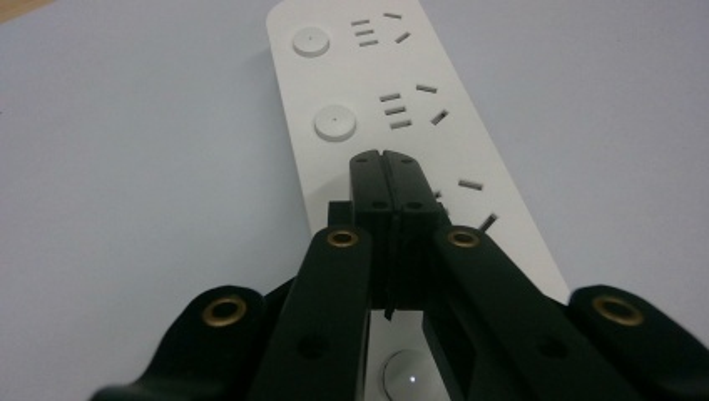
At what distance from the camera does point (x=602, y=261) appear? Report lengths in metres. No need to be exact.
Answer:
Around 0.14 metres
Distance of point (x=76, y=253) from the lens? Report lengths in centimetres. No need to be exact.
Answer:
Around 14 centimetres
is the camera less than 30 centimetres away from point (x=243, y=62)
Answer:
Yes
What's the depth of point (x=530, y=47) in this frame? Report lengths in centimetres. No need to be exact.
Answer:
Around 19 centimetres
